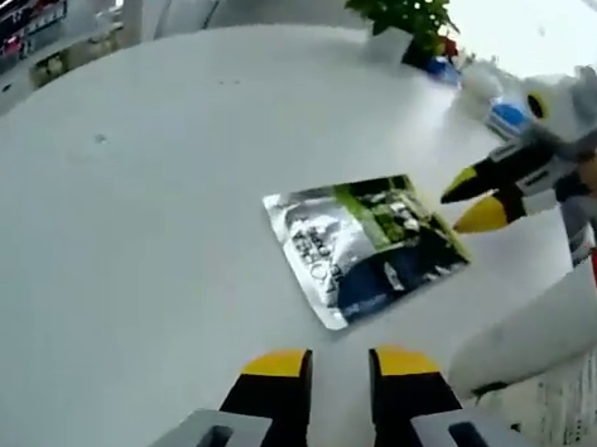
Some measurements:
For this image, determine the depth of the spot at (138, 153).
approximately 240 millimeters

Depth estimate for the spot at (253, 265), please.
approximately 179 millimeters

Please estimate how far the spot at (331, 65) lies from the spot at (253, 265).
approximately 548 millimeters

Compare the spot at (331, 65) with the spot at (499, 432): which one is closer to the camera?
the spot at (499, 432)

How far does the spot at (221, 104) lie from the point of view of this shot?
approximately 327 millimeters

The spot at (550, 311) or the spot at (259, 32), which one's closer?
the spot at (550, 311)

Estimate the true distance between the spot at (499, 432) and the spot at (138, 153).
approximately 325 millimeters

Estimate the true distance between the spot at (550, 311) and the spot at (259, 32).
approximately 1018 millimeters

